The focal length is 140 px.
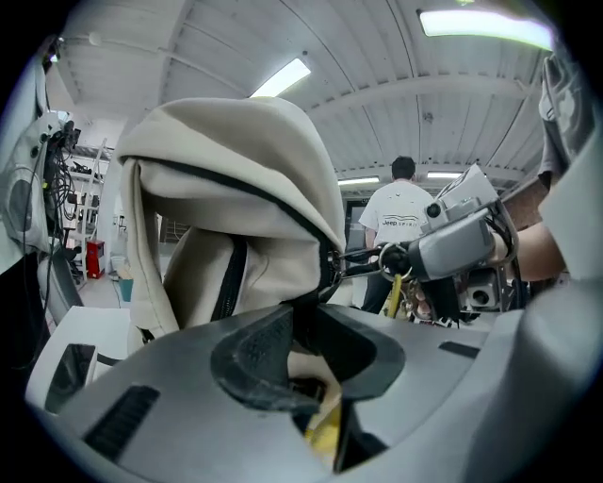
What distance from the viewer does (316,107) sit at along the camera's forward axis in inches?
62.57

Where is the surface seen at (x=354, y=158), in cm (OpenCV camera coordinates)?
(113.8, -171.4, 280.8)

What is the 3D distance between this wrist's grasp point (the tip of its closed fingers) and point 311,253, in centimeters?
4.1

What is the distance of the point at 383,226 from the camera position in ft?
3.03

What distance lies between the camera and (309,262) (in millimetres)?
108

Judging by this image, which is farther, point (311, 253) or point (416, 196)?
point (416, 196)

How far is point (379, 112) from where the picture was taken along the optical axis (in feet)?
4.79

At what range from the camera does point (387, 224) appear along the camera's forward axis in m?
0.91

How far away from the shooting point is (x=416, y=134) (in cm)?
159.6

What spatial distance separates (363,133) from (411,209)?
1.93 meters

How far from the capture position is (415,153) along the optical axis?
203.5 cm

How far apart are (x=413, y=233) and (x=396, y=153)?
7.825ft

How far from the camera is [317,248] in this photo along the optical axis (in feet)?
0.35

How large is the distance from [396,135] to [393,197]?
1846 millimetres

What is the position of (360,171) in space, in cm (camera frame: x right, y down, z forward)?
(142.3, -162.8, 321.4)

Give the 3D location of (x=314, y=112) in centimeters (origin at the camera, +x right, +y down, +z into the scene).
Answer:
(15.8, -175.4, 163.3)

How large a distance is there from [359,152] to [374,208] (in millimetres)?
2245

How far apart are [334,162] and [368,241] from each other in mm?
2793

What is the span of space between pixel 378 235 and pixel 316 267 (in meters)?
0.99

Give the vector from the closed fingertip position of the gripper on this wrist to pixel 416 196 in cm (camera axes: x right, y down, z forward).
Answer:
(80.6, -34.0, 73.0)

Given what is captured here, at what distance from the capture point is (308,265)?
10.8cm
